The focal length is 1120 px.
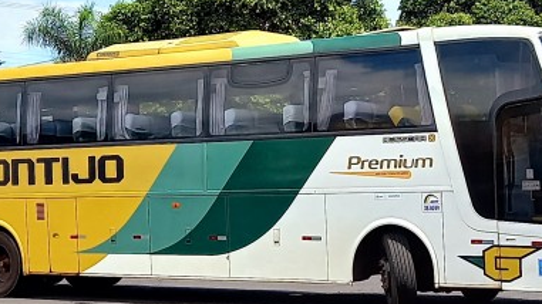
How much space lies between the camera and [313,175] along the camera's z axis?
14426 millimetres

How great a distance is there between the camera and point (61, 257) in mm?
16854

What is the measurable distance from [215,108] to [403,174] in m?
2.94

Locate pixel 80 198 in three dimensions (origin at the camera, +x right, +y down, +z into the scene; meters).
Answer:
(-2.80, 0.68, 16.49)

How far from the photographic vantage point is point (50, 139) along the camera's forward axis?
54.9ft

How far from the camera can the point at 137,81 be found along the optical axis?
16018 millimetres

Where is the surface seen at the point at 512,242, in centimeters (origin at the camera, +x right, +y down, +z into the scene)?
(279, 104, 1296)

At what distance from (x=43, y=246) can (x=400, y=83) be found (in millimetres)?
6374

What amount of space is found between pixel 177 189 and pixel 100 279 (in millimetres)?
4292

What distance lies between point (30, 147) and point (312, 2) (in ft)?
61.5

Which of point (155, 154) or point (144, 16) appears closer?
point (155, 154)

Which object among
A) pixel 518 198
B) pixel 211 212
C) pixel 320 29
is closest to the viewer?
pixel 518 198

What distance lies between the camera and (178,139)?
50.8ft

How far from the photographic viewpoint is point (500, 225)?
13.1 m

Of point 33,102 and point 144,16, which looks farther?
point 144,16

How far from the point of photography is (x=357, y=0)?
40018mm

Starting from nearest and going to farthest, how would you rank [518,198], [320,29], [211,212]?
[518,198] → [211,212] → [320,29]

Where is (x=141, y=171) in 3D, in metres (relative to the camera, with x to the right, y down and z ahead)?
(-1.83, 0.27, 15.87)

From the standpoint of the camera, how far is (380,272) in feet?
46.6

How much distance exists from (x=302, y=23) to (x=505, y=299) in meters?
18.9

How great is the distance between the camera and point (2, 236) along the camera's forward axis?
17.4m

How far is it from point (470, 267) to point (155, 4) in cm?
2339
